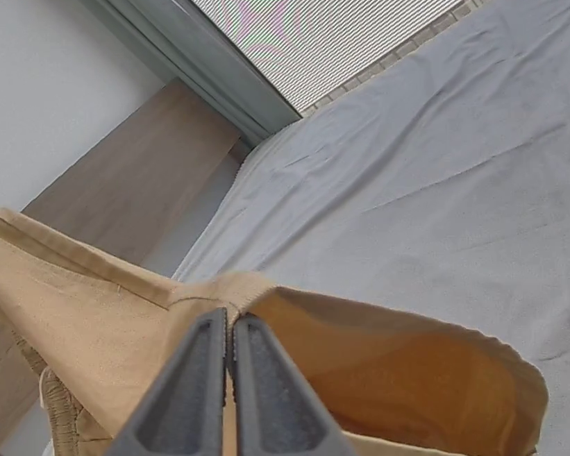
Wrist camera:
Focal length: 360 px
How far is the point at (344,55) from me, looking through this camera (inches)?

48.2 inches

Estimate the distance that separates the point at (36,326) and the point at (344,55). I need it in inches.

50.9 inches

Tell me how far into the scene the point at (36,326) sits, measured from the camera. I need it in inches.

7.9 inches

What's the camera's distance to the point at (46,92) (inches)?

41.9 inches

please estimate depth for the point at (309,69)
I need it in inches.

51.5 inches

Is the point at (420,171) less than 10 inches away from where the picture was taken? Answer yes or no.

no

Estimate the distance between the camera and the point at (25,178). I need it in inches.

38.2 inches

